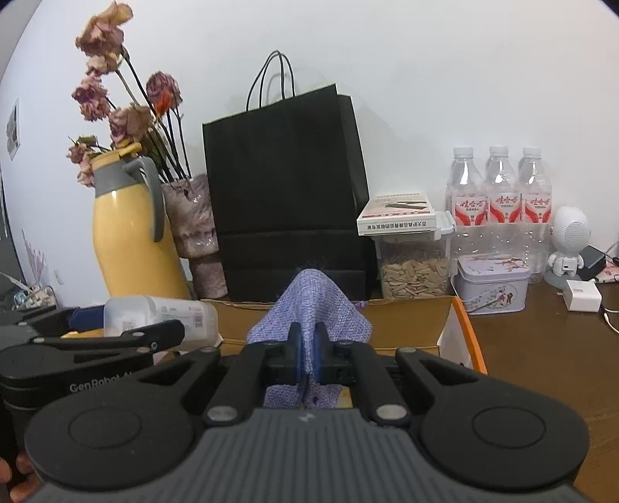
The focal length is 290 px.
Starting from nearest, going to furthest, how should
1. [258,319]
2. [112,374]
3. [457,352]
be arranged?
1. [112,374]
2. [457,352]
3. [258,319]

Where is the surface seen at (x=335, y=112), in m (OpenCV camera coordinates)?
(0.034, -0.190, 0.339)

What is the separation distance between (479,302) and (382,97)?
1.163ft

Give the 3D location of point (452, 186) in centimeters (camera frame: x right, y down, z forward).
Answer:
(22.6, -11.3, 40.4)

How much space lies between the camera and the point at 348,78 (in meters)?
0.42

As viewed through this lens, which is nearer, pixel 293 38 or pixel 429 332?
pixel 429 332

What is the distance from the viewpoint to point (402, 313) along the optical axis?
0.30 meters

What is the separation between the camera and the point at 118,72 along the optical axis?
14.62 inches

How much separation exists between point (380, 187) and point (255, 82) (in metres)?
0.31

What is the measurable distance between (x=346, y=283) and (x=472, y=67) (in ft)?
1.38

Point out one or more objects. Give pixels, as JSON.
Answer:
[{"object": "lilac woven pouch", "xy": [310, 310]}]

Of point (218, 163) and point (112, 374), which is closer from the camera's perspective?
point (112, 374)

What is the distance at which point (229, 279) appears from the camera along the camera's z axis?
1.671 ft

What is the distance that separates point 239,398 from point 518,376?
0.30 m

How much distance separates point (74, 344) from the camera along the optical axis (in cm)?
10.6

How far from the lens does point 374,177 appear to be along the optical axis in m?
0.47

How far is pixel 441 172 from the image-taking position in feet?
1.40

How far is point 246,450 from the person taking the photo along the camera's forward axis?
4.4cm
